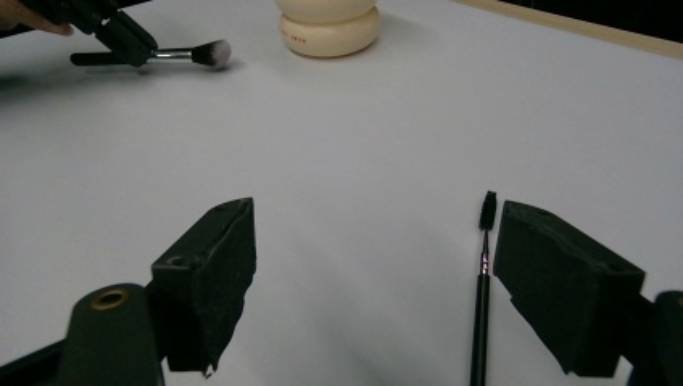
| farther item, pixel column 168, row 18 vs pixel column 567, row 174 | pixel column 168, row 18 |
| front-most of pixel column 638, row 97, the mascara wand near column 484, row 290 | the mascara wand near column 484, row 290 |
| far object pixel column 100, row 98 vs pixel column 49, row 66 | pixel column 49, row 66 |
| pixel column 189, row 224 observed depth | 20.9 centimetres |
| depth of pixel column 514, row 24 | 36.6 centimetres |
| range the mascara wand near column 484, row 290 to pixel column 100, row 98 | 35.3 centimetres |
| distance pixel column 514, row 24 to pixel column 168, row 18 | 41.5 centimetres |
